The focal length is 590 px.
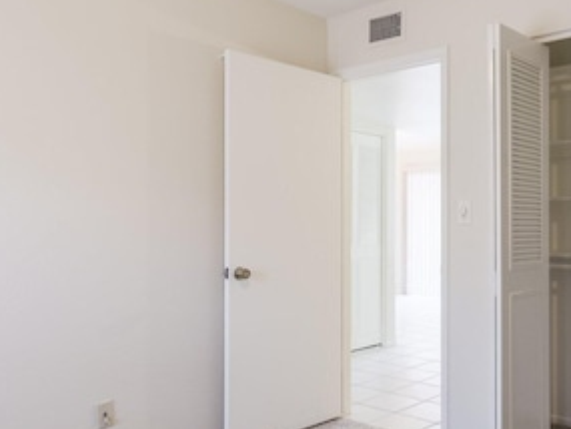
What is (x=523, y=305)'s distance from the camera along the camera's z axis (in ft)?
8.31

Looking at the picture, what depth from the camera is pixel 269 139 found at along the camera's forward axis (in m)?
3.36

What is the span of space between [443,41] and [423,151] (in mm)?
6135

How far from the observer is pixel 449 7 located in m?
3.15

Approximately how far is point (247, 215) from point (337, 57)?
1241 mm

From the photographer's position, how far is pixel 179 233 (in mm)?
3191

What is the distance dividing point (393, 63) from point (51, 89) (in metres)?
1.73

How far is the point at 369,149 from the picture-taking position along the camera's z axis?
19.3ft

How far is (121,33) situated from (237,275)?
4.15ft

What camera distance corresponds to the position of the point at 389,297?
5.96m

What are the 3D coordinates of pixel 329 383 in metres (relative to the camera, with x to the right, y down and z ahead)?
(0.28, 1.04, 3.63)

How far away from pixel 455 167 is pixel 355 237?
2.67 m

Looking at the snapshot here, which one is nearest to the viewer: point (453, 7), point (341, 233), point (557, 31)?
point (557, 31)

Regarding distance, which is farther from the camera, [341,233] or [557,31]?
[341,233]

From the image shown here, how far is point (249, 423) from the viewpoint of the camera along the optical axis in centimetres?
325

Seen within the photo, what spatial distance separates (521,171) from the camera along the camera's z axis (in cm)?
255

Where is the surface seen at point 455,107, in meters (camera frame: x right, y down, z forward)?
(0.92, -0.58, 3.09)

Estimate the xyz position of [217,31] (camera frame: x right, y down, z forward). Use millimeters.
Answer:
(-322, -966, 3355)

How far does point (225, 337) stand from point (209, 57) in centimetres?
146

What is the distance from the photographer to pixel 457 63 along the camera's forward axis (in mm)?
3090

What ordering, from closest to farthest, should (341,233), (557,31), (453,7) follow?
(557,31) < (453,7) < (341,233)

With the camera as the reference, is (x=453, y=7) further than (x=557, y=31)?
Yes
